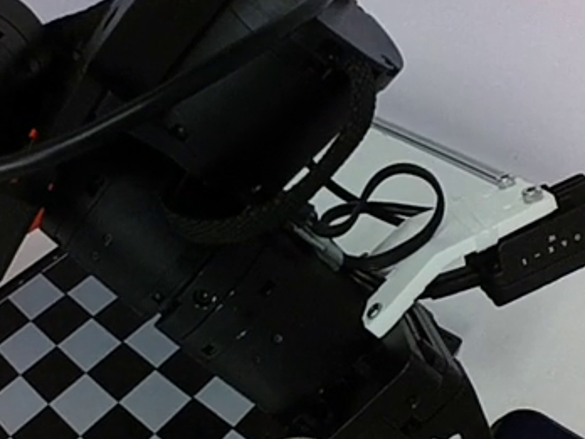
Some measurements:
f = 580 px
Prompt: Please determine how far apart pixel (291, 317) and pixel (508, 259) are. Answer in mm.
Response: 72 millimetres

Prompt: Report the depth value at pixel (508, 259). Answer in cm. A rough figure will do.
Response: 18 centimetres

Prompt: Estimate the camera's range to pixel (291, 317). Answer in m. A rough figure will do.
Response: 0.17 metres

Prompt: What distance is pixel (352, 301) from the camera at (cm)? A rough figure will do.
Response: 18 centimetres

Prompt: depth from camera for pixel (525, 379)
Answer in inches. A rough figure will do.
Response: 14 inches

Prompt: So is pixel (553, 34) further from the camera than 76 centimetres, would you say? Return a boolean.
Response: false

